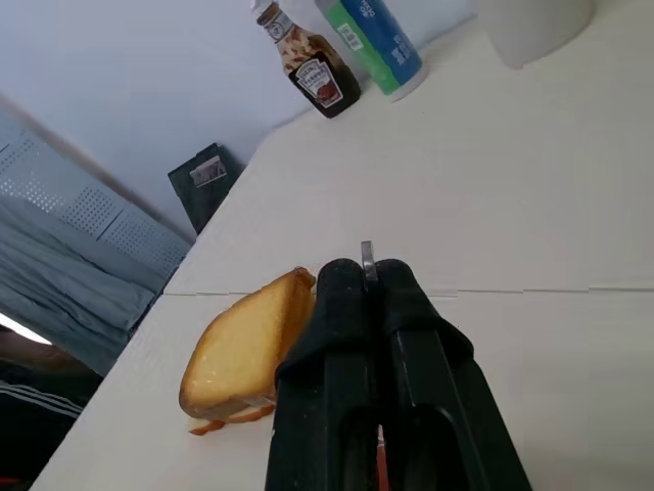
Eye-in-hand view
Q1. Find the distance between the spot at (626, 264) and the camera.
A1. 189 millimeters or so.

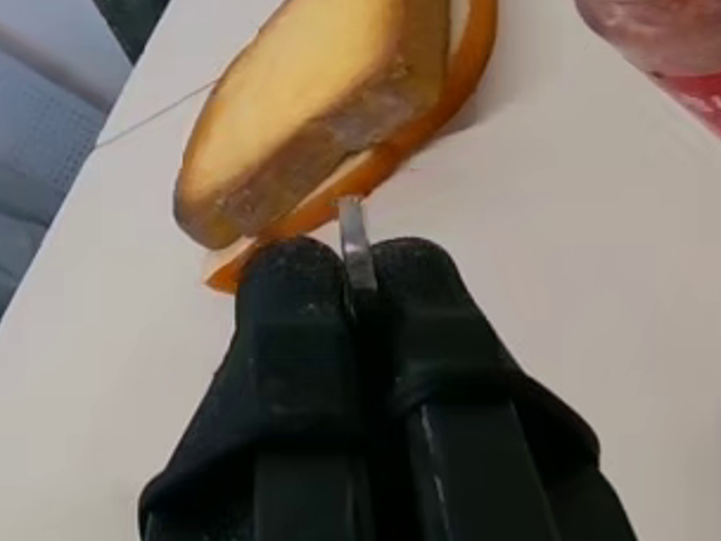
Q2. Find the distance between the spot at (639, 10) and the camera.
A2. 124 millimeters or so.

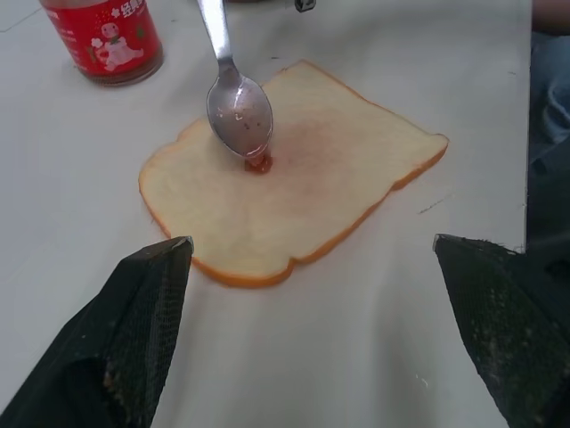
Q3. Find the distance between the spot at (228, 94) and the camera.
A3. 154 millimeters or so.

